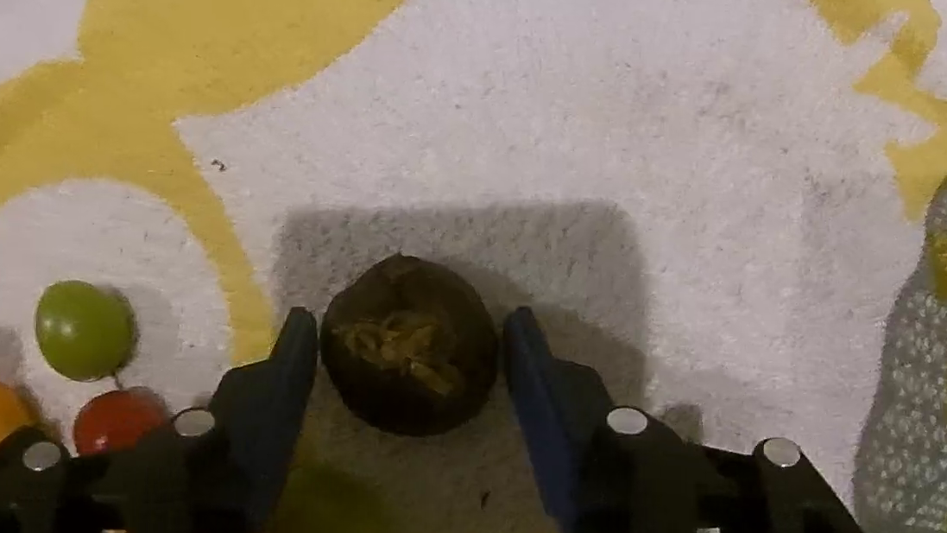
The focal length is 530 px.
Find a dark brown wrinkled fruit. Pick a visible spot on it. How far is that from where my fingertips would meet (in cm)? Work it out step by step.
Where the fingertips would meet: at (410, 337), depth ~ 12.9 cm
Dark brown wrinkled fruit: at (409, 342), depth ~ 10.6 cm
Forward = object depth - fingertip depth = 10.6 - 12.9 = -2.3 cm
Right of the fingertips ~ 0.0 cm
Down from the fingertips ~ -0.6 cm
Distance = sqrt(forward**2 + right**2 + down**2) = sqrt((-2.3)**2 + 0.0**2 + (-0.6)**2) = 2.4 cm
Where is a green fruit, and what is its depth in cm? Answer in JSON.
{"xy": [83, 323], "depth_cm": 12.3}
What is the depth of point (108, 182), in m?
0.159
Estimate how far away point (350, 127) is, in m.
0.148
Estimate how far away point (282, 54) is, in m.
0.162
